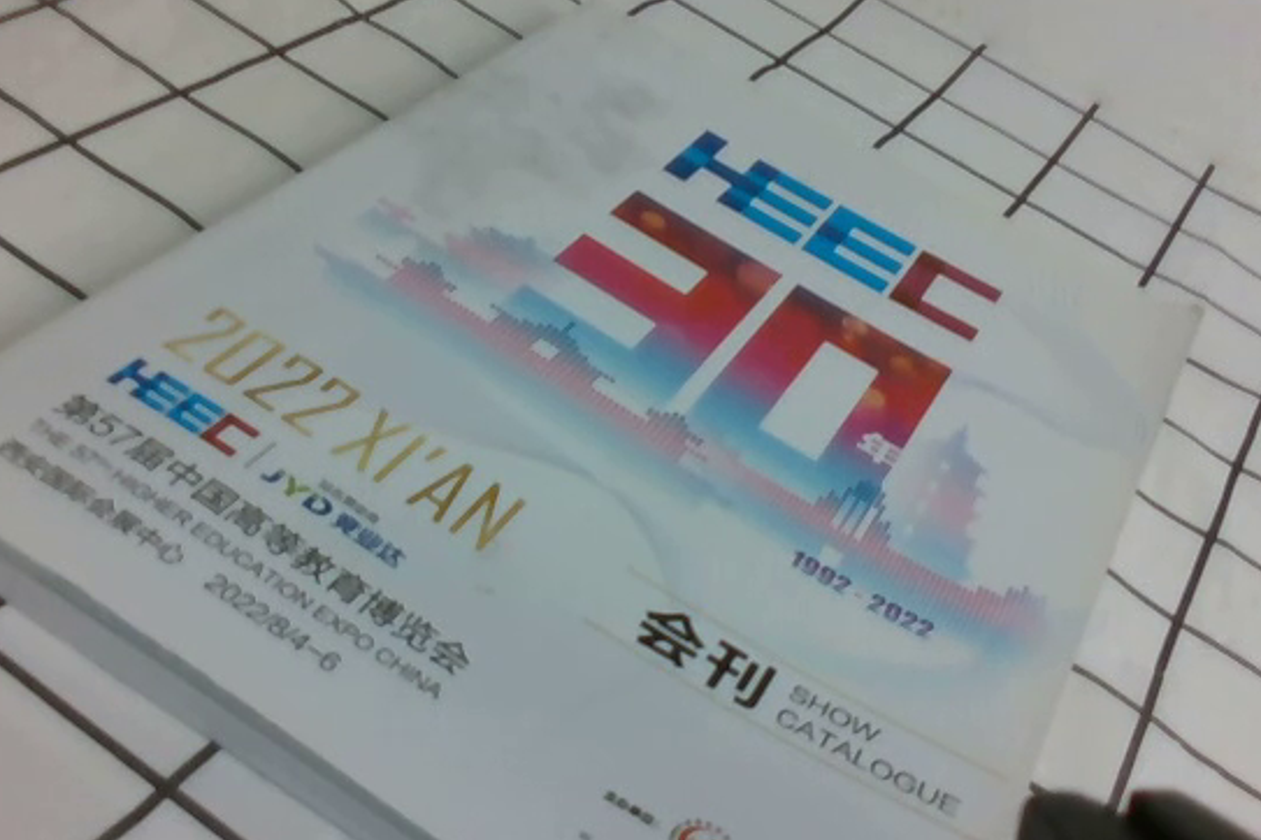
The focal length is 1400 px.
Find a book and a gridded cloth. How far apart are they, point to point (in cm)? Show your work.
Book: pixel (609, 486), depth ≈ 29.9 cm
Gridded cloth: pixel (52, 103), depth ≈ 34.8 cm
Gap in the image plane ≈ 16.5 cm
Depth gap = 34.8 − 29.9 = 4.9 cm
Distance = √(gap in the image plane² + depth gap²) = √(16.5² + 4.9²) = 17.2 cm
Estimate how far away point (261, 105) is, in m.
0.372
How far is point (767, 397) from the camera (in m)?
0.337
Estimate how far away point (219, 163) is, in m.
0.352
